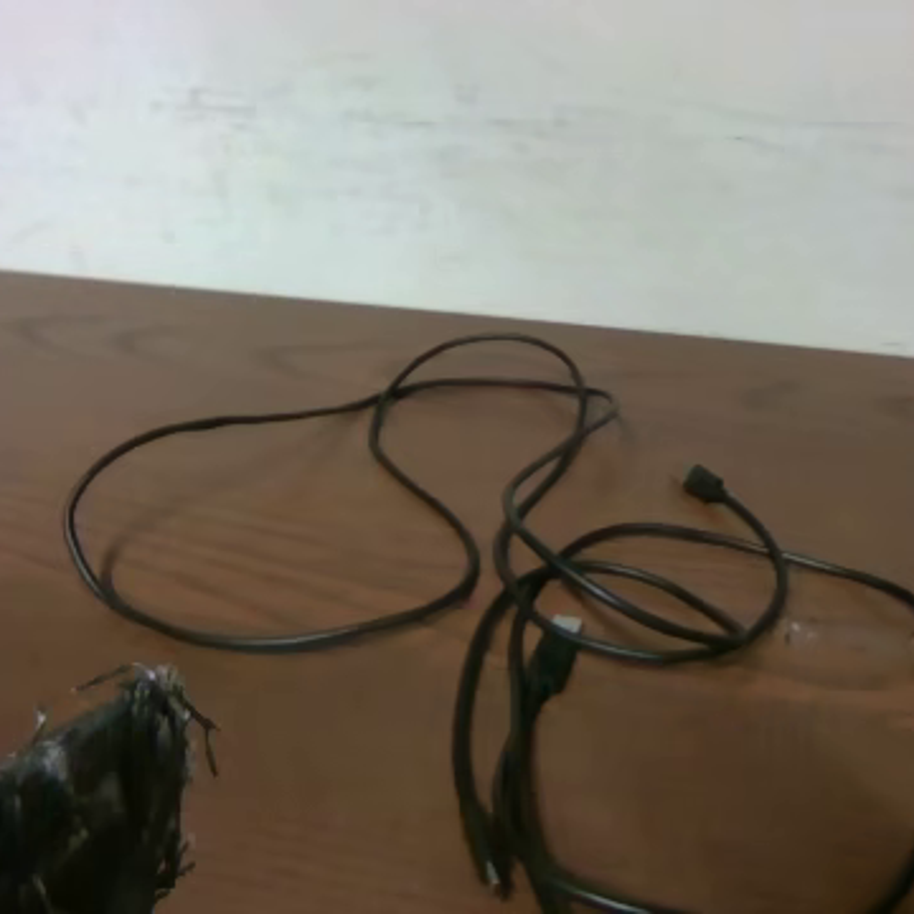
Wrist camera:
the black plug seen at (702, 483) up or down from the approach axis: down
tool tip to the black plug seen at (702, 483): 34.1 cm
